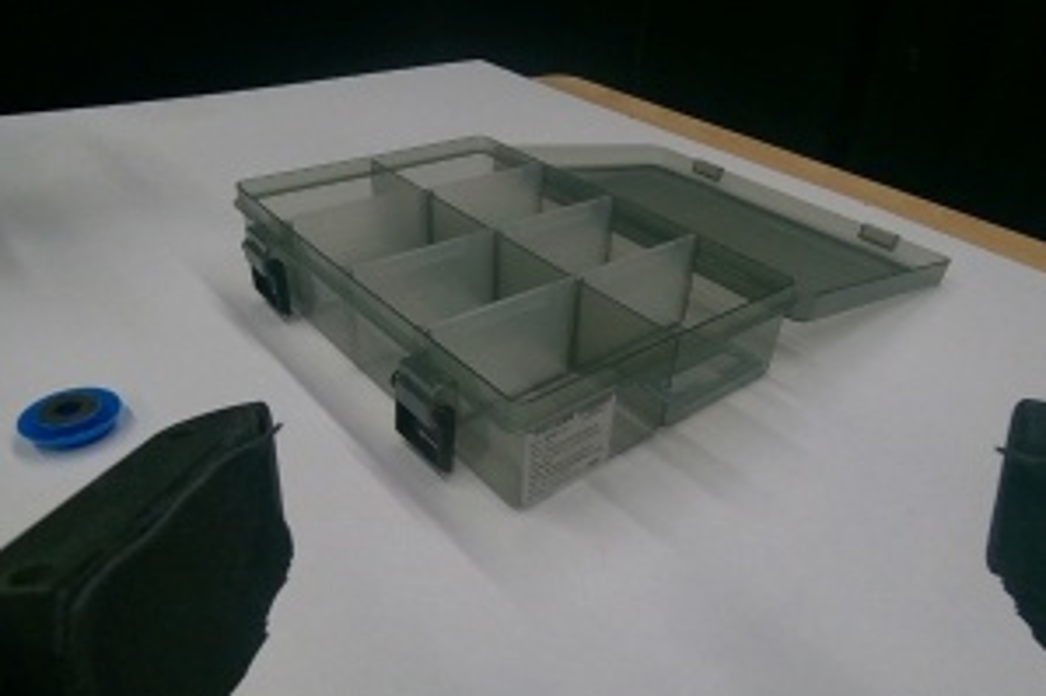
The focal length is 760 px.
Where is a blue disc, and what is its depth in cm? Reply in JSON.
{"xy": [68, 421], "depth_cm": 23.8}
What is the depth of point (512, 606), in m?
0.203
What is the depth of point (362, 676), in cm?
18.2
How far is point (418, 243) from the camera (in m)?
0.332
